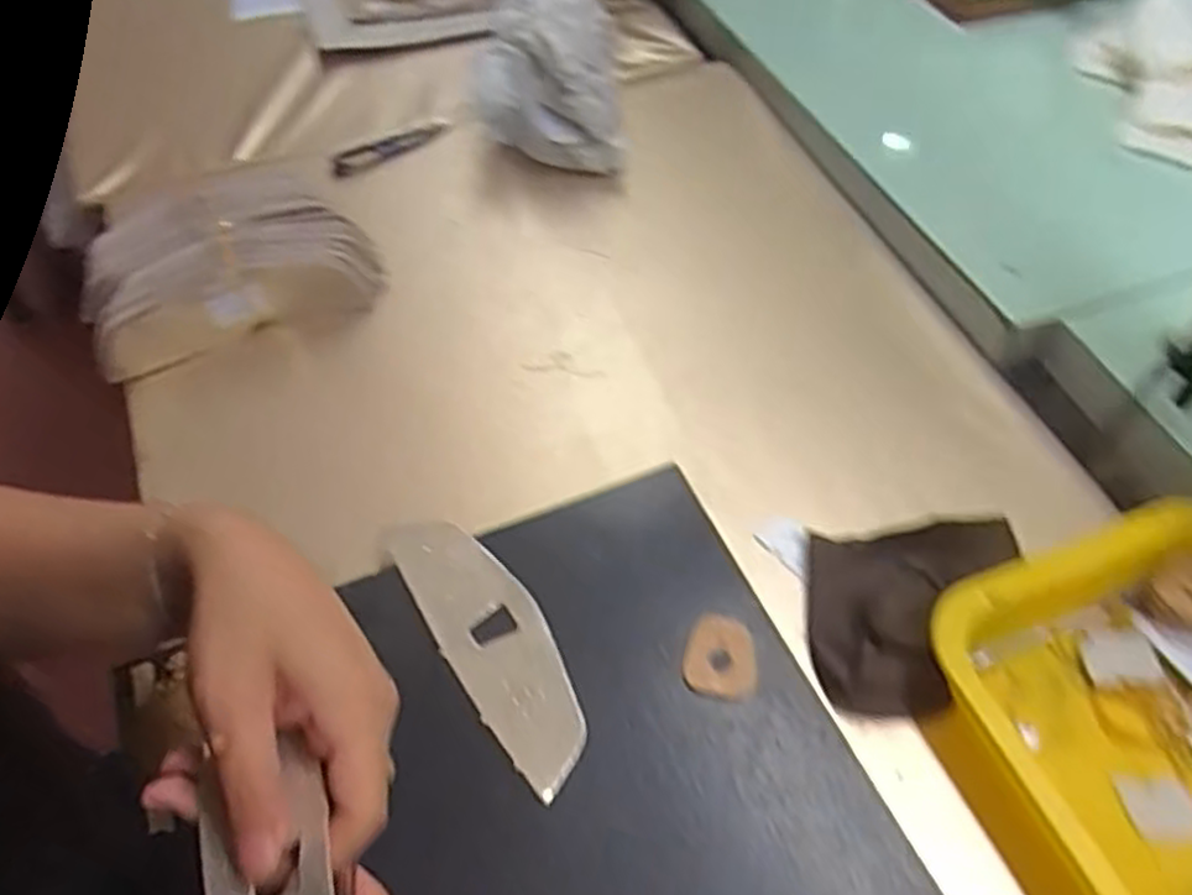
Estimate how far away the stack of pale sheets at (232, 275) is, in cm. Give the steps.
Endpoints: (80, 316), (364, 232)
True size ≈ 20.0 cm
Apparent size = √((364 - 80)² + (316 - 232)²) = 296 px
Focal length ≈ 880 px
Distance = focal length · true size / apparent size = 880 · 20.0 / 296 = 59.5 cm
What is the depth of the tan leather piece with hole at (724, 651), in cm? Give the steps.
Endpoints: (720, 614), (721, 699)
True size ≈ 4.2 cm
Apparent size = √((721 - 720)² + (699 - 614)²) = 85 px
Distance = focal length · true size / apparent size = 880 · 4.2 / 85 = 43.5 cm
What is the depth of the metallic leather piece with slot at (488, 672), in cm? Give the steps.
Endpoints: (397, 527), (558, 794)
True size ≈ 15.4 cm
Apparent size = √((558 - 397)² + (794 - 527)²) = 312 px
Distance = focal length · true size / apparent size = 880 · 15.4 / 312 = 43.4 cm
